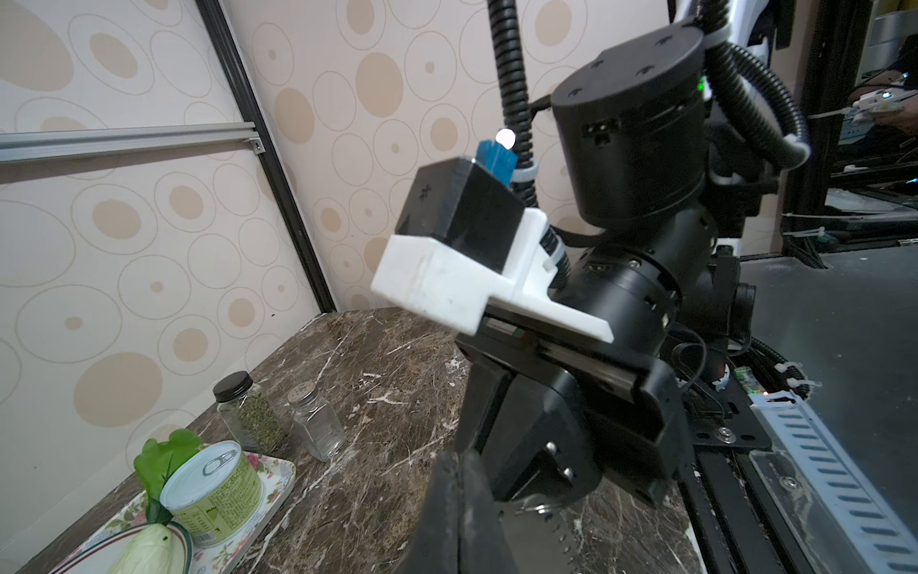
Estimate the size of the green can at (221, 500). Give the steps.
Actual size ≈ 9.3 cm
Edges: (189, 459), (241, 526)
Size in pixels = √((241 - 189)² + (526 - 459)²) = 85 px
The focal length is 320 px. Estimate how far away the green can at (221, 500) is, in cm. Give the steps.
Depth = focal length · actual size / size in pixels = 320 · 9.3 / 85 = 35.0 cm
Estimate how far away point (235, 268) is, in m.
0.688
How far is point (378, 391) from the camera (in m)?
0.503
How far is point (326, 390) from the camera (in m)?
0.535
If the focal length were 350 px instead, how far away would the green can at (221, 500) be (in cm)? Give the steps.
Depth = focal length · actual size / size in pixels = 350 · 9.3 / 85 = 38.3 cm
